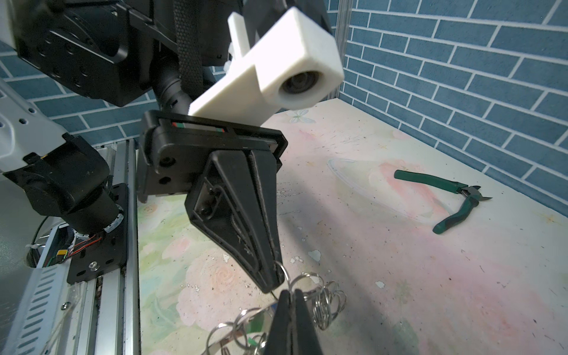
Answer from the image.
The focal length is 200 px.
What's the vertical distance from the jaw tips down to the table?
The drop is 19.6 centimeters.
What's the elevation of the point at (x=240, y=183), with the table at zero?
It's 21.9 centimeters up.
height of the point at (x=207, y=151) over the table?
It's 23.3 centimeters up.
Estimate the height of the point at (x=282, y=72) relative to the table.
Its height is 27.5 centimeters.
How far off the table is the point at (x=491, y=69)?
Its height is 18.1 centimeters.
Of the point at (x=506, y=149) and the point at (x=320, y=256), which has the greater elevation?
It's the point at (x=506, y=149).
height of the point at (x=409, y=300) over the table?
It's 0.0 centimeters up.
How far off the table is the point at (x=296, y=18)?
Its height is 29.0 centimeters.
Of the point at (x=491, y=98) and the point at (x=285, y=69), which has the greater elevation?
It's the point at (x=285, y=69).
